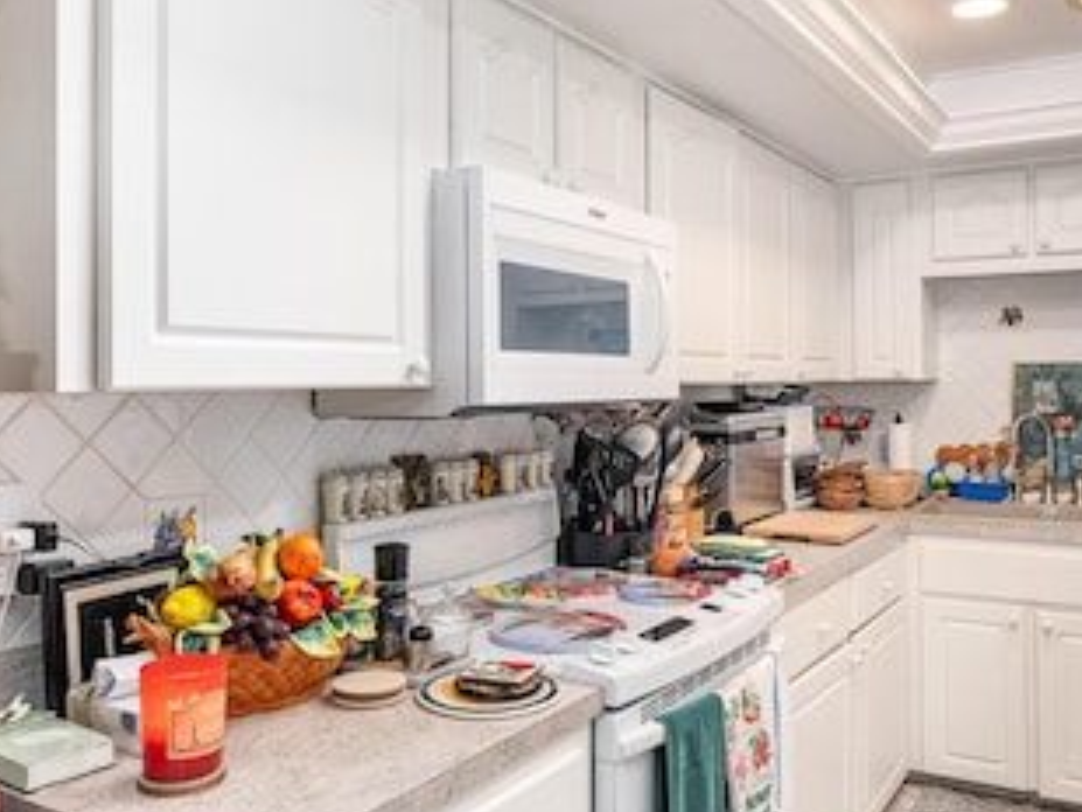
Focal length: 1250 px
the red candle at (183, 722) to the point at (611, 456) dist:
1.25 m
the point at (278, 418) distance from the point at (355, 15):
0.64 m
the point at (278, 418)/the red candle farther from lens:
The point at (278, 418)
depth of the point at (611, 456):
2.48 m
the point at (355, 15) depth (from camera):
1.74 m
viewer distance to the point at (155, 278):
1.46 m
